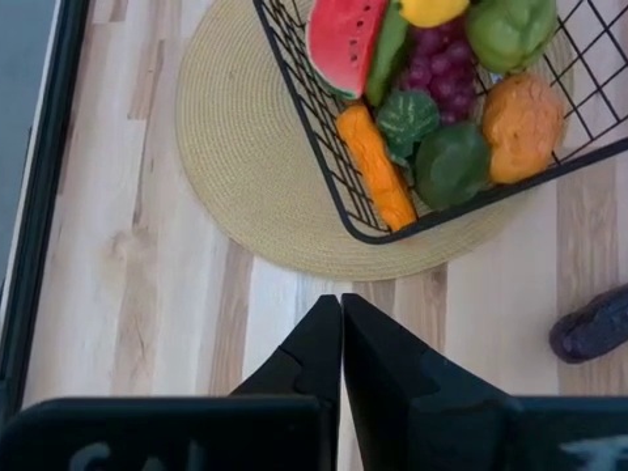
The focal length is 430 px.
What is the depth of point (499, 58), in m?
0.30
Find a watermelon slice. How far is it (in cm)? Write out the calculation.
Location: (344, 20)
Edge pixels: (306, 32), (373, 50)
Apparent size = √((373 - 306)² + (50 - 32)²) = 69 px
True size ≈ 6.3 cm
Depth = focal length · true size / apparent size = 430 · 6.3 / 69 = 39.3 cm
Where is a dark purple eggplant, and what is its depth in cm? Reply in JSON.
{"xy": [592, 331], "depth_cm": 31.1}
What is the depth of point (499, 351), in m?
0.35
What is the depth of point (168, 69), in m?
0.45
